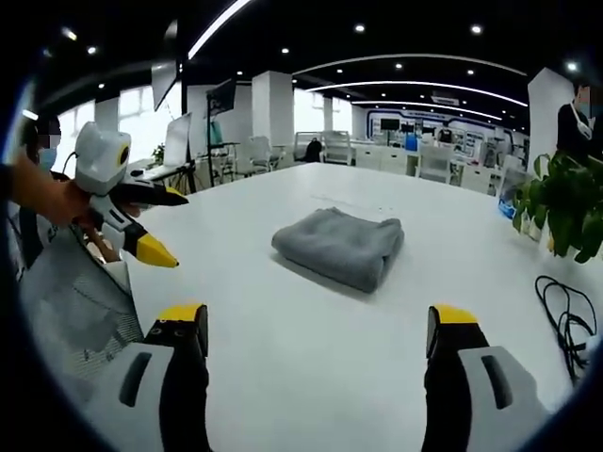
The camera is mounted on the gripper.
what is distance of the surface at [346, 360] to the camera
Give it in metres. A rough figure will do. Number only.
0.17

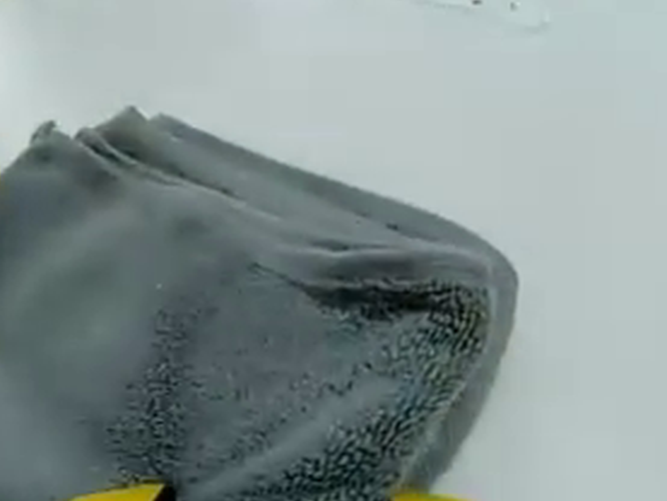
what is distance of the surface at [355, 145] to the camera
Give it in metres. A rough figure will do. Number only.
0.24

